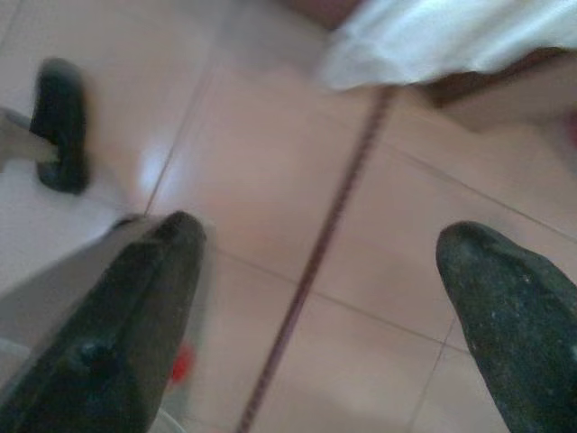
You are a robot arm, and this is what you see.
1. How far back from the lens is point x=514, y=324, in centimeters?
7 centimeters.
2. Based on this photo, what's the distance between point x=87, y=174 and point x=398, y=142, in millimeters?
524 millimeters.
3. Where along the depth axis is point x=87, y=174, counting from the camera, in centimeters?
59 centimeters.
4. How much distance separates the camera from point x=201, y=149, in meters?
0.61 meters.
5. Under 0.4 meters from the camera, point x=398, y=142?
Nope.
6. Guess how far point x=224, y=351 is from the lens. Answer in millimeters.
648 millimeters.
